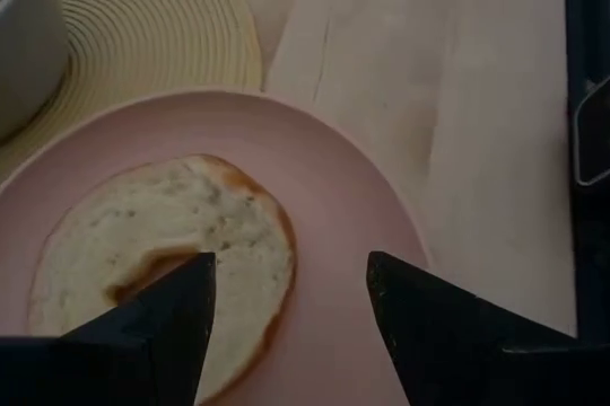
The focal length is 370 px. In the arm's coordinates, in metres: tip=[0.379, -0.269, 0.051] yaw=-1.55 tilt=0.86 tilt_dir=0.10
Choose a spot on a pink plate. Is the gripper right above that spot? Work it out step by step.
Pink plate: pixel (325, 367)
Spot straight below the gripper: (299, 310)
Gap right in the picture: about 0.010 m
Gap up in the picture: about -0.022 m
Picture right, in the arm's axes = (cos(yaw), sin(yaw)) = (cos(-1.55), sin(-1.55)) = (0.021, -1.000)
Picture up, in the arm's axes = (-sin(yaw), cos(yaw)) = (1.000, 0.021)
Move = gap right * picture right + gap up * picture up = 0.010 * (0.021, -1.000) + (-0.022) * (1.000, 0.021) = (-0.022, -0.010) m
Target = tip + move = (0.379, -0.269) + (-0.022, -0.010) = (0.357, -0.279) m
Length of the move = sqrt((-0.022)^2 + (-0.010)^2) = 0.024 m
Lined up (within 0.02 m)? 0.024 >= 0.02, so no
